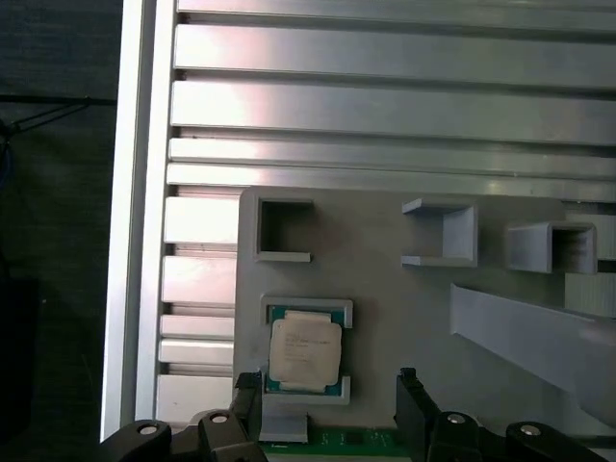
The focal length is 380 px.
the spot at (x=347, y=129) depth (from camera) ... 10.3 inches
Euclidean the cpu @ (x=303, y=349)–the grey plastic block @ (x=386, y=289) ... 2.6 inches
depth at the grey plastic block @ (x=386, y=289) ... 9.9 inches
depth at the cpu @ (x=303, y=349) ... 9.2 inches
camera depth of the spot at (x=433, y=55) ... 10.3 inches
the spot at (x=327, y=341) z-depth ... 9.2 inches
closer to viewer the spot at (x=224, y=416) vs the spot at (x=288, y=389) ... the spot at (x=224, y=416)
